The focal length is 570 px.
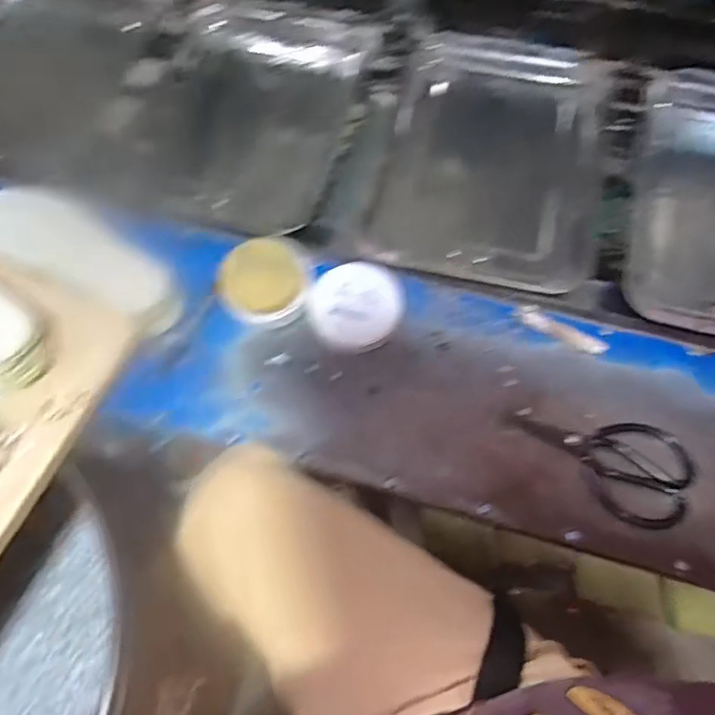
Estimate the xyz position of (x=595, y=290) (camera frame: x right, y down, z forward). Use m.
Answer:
(0.273, -0.077, 0.652)

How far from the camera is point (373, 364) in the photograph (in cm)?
64.1

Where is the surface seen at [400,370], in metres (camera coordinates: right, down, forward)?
(0.048, 0.015, 0.642)

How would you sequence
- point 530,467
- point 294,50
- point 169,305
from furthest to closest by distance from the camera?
1. point 294,50
2. point 169,305
3. point 530,467

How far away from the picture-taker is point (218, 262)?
0.650 m

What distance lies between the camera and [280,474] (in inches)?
20.95

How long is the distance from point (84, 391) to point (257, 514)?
0.786 ft

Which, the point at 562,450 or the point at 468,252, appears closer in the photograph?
the point at 562,450

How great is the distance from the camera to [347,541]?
0.512 meters

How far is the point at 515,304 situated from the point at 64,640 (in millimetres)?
850

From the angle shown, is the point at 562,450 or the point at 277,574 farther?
the point at 562,450

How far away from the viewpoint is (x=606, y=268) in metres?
0.635

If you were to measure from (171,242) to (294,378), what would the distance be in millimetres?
212

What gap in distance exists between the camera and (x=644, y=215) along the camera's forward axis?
653mm

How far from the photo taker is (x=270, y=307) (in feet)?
2.118

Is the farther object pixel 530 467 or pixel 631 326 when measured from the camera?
pixel 631 326

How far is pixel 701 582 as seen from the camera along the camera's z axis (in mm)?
547

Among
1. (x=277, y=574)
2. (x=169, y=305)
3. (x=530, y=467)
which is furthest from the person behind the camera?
(x=169, y=305)

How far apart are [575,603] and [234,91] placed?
1024 millimetres

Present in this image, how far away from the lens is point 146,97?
0.828m

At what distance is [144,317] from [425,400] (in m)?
0.326

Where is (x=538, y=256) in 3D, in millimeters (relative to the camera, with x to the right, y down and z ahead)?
(201, -112, 630)

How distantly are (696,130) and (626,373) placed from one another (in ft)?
1.284
